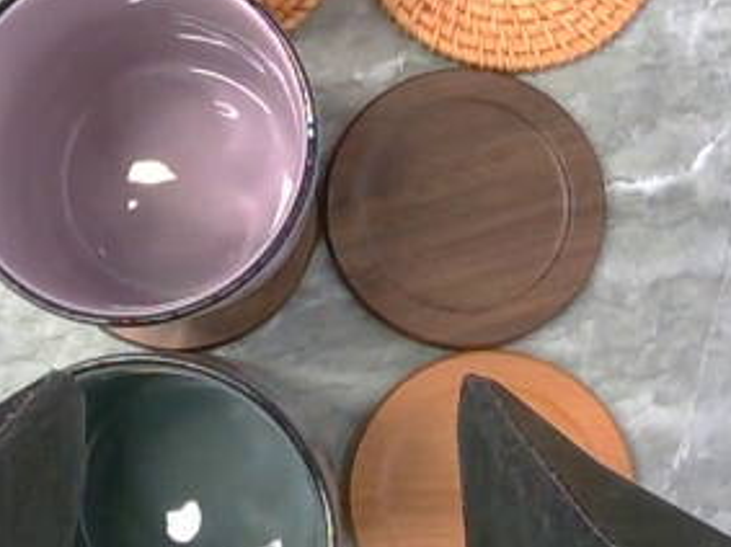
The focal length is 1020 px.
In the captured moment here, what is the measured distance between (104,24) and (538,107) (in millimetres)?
140

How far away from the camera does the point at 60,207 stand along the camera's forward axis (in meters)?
0.304

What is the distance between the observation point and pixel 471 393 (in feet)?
0.456

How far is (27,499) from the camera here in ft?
0.385

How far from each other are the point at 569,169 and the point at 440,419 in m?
0.089

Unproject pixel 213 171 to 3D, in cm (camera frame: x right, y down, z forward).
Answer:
(-4.8, -3.2, 31.7)

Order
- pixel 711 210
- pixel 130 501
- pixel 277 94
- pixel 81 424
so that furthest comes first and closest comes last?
1. pixel 711 210
2. pixel 130 501
3. pixel 277 94
4. pixel 81 424

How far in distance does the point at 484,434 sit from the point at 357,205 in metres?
0.203

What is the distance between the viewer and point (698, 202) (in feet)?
1.100

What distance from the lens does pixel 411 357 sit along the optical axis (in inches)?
12.91

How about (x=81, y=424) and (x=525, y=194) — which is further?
(x=525, y=194)

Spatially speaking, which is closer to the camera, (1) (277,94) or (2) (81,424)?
(2) (81,424)

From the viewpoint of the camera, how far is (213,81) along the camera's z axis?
1.026 feet

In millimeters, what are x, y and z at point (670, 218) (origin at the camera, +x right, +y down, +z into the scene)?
(98, -18, 334)

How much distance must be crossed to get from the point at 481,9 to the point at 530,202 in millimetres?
65

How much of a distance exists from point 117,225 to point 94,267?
1.7 centimetres

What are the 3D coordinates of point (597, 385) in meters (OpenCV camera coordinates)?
(0.074, 0.036, 0.329)

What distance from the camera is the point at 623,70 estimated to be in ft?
1.106

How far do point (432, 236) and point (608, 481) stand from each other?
22.3cm

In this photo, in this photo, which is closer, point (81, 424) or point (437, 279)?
point (81, 424)

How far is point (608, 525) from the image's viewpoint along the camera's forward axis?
9.1 cm

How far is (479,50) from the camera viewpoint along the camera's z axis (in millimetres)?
331

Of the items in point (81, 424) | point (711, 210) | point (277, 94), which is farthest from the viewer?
point (711, 210)
